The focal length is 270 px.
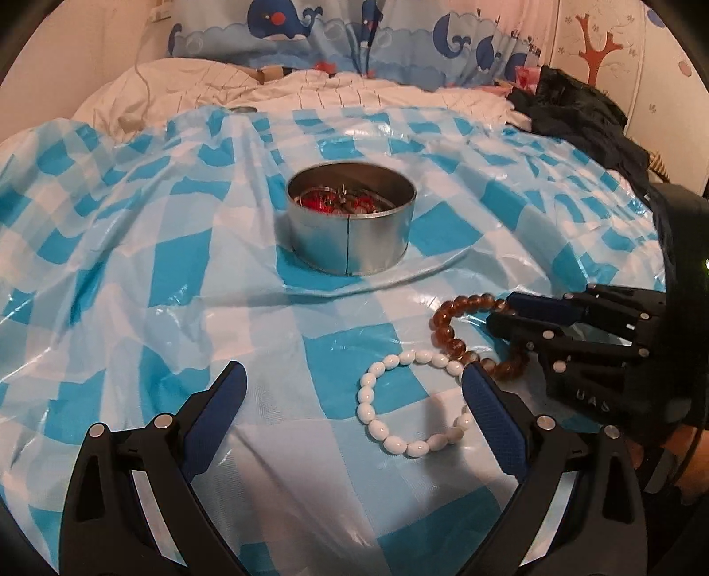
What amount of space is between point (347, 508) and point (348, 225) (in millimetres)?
151

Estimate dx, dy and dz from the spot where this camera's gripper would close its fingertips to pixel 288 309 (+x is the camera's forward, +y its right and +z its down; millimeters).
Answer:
(37, -40, -22)

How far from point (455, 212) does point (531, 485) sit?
0.23m

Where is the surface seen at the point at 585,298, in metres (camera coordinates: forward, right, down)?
(0.136, 0.159, 0.007)

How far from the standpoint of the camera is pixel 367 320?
0.546 ft

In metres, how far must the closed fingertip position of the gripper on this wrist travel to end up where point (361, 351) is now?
0.02

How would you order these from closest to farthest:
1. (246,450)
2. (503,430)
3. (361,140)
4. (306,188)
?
(503,430) → (246,450) → (306,188) → (361,140)

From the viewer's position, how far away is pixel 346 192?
23.1 centimetres

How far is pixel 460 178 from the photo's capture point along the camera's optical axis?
288 millimetres

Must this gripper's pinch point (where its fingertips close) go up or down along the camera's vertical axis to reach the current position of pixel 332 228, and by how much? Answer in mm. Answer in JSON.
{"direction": "up", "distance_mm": 73}

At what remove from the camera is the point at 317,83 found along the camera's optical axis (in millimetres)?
685

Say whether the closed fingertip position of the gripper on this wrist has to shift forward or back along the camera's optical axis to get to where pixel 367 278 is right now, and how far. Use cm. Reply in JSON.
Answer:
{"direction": "forward", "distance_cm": 5.9}

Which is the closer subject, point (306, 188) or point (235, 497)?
point (235, 497)

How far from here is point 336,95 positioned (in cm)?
62.1

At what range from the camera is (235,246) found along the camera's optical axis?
17.5 centimetres

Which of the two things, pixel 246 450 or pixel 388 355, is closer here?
pixel 246 450

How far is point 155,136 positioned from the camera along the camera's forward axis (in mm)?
373

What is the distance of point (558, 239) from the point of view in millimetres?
183

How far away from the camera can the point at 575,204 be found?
0.31m

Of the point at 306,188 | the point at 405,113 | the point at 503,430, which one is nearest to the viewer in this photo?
the point at 503,430

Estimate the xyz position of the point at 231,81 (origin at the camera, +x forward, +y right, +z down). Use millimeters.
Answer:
(659, -408, -702)

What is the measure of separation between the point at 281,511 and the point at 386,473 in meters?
0.05

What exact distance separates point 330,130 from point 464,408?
0.47 meters

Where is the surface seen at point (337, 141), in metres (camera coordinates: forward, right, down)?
(0.363, -0.021, -0.218)

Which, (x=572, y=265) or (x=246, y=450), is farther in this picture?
(x=572, y=265)

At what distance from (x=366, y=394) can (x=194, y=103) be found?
2.782ft
